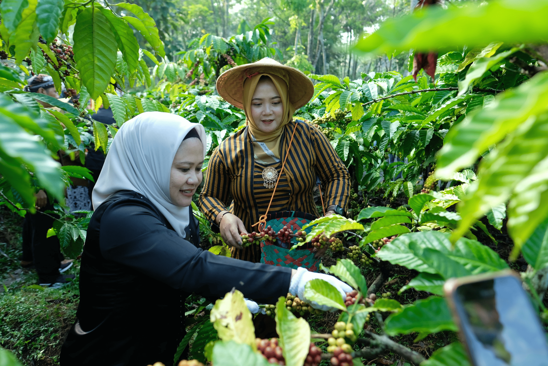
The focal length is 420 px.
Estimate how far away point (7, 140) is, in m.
0.665
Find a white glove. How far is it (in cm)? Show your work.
Position in the image: (310, 276)
Opposite edges: (291, 281), (349, 291)
Span in pixels = √((349 - 291)² + (291 - 281)²) = 59 px
Actual span ≈ 16.2 cm
Distance from the camera = focal length · actual span / span in pixels = 420 · 16.2 / 59 = 115.3 cm
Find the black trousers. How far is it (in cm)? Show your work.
Position in the image: (41, 246)
Opposite edges: (34, 214), (50, 282)
Span in pixels = √((50 - 34)² + (282 - 214)²) = 70 px
Actual span ≈ 51.2 cm
Distance from the camera = focal length · actual span / span in pixels = 420 · 51.2 / 70 = 307.2 cm
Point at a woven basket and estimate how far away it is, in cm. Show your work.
Position in the image: (283, 248)
Opposite edges: (284, 211), (293, 268)
Span in pixels = √((293 - 284)² + (268 - 211)²) = 58 px
Actual span ≈ 21.2 cm
Distance from the camera = focal length · actual span / span in pixels = 420 · 21.2 / 58 = 153.5 cm
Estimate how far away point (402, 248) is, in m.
0.922
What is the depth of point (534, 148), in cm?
63.4
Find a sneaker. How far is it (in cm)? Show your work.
Position in the image: (58, 280)
Opposite edges: (40, 285), (75, 276)
Span in pixels = √((75 - 40)² + (285 - 276)²) = 36 px
Actual span ≈ 27.2 cm
Distance from the camera = focal length · actual span / span in pixels = 420 · 27.2 / 36 = 317.3 cm
